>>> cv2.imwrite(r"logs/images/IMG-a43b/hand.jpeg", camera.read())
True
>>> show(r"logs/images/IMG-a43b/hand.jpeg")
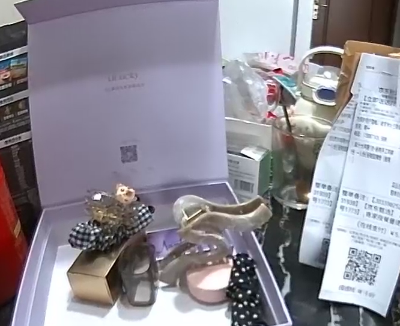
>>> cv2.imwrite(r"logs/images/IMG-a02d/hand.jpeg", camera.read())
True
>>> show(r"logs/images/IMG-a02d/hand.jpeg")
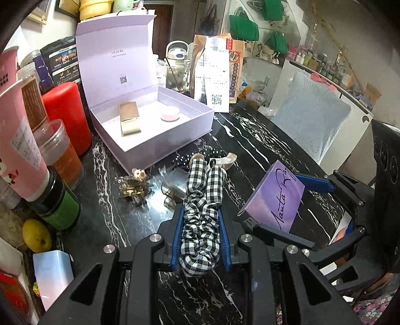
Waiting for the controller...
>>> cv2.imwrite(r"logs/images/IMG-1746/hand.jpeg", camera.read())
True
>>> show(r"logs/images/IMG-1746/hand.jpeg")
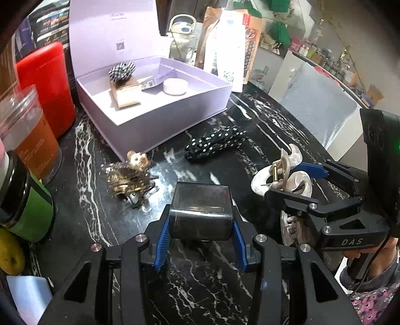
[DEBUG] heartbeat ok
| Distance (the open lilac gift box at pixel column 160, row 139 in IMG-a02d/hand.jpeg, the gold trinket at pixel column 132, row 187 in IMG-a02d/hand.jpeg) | 92 mm |
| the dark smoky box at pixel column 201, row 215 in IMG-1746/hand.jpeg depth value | 94 mm |
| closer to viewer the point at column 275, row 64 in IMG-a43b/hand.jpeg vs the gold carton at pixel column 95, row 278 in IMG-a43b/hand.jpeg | the gold carton at pixel column 95, row 278 in IMG-a43b/hand.jpeg |
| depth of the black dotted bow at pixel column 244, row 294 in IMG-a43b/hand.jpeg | 301 mm |
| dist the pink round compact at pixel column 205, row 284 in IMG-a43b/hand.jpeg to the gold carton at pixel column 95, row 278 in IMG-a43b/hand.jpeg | 104 mm |
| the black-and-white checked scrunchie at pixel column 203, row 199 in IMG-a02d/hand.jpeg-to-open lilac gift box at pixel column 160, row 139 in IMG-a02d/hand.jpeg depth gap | 137 mm |
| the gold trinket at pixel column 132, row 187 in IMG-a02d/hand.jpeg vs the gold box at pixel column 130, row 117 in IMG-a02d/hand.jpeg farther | the gold box |
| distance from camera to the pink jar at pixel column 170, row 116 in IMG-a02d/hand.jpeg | 355 mm |
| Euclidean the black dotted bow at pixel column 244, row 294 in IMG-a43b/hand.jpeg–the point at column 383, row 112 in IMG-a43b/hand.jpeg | 214 mm |
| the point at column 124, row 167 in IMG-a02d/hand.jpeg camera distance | 253 mm |
